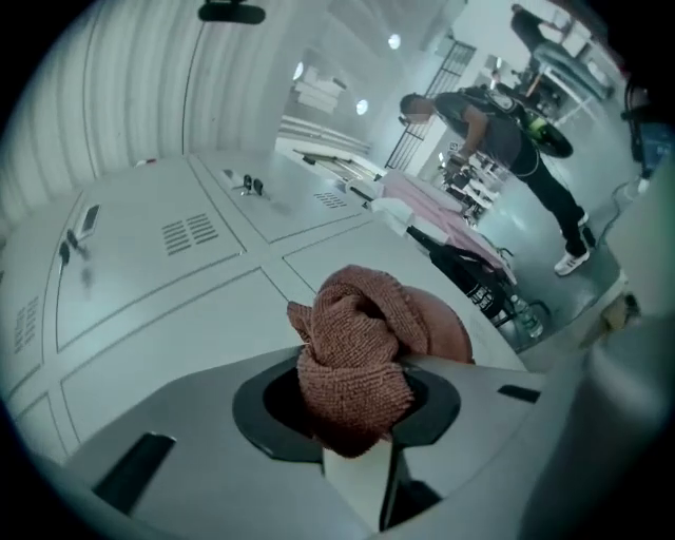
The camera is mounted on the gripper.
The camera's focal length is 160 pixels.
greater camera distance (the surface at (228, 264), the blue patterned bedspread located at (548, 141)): not found
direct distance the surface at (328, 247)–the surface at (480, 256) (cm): 92.5
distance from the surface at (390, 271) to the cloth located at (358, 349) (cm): 22.1
